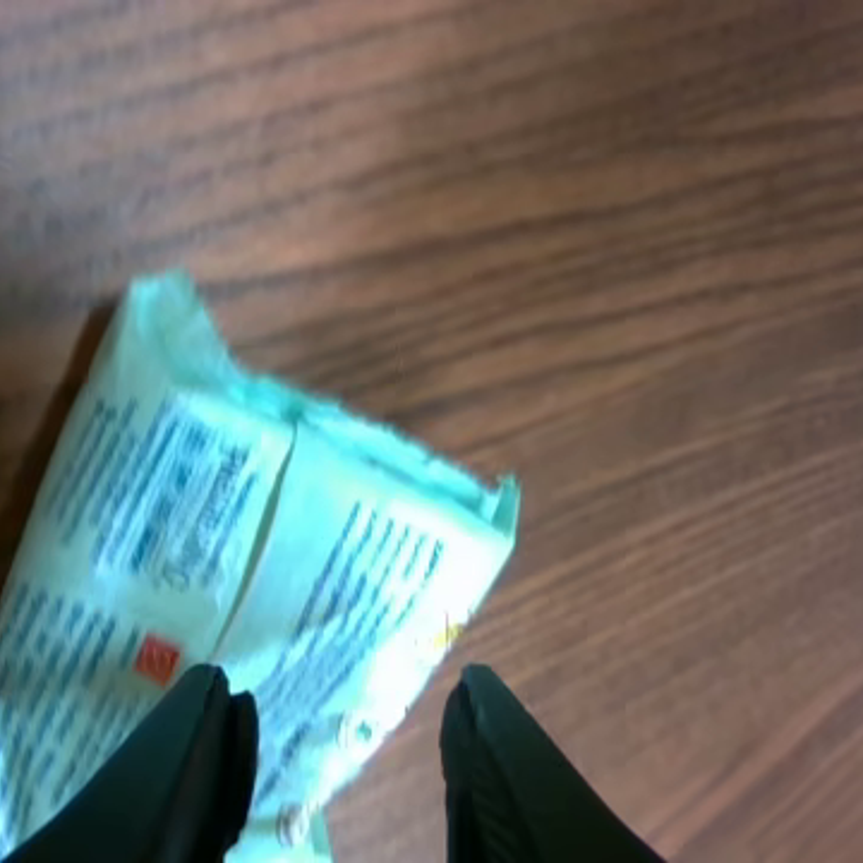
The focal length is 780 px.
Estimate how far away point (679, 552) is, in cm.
19.1
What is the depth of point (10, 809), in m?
0.102
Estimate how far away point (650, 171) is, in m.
0.170
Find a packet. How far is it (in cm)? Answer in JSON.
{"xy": [257, 540], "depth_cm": 10.6}
